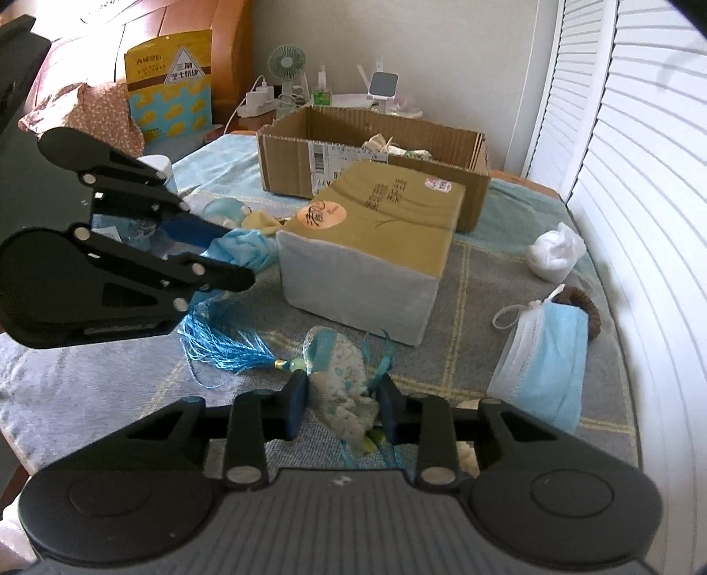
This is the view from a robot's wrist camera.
| depth to the blue tassel at (x=226, y=350) | 188 millimeters. |
| the white knotted cloth at (x=555, y=254) distance from viewpoint | 226 millimeters. |
| the point at (x=167, y=270) depth estimate | 131 millimeters. |
| the point at (x=181, y=273) z distance from camera | 139 millimeters. |
